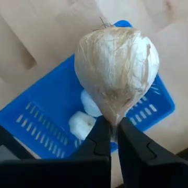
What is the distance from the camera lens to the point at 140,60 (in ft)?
0.299

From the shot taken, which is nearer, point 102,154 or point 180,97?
point 102,154

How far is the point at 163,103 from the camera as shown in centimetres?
18.3

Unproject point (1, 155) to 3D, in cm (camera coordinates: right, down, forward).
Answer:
(-13.8, 9.2, 25.7)

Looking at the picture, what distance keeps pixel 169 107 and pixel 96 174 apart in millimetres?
164

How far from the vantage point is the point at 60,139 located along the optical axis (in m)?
0.224

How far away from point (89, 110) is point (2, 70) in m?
0.112

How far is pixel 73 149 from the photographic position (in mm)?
229

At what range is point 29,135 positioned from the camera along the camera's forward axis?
183 millimetres

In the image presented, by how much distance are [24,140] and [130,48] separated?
143 millimetres

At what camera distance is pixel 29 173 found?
36mm

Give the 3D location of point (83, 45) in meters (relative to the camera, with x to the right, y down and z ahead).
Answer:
(-0.006, -0.028, 0.098)

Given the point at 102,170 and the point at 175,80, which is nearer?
the point at 102,170

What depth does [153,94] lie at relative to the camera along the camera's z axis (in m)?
0.192

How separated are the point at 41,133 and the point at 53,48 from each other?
0.100 meters

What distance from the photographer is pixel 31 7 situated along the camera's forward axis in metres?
0.181

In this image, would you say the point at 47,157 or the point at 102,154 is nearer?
the point at 102,154
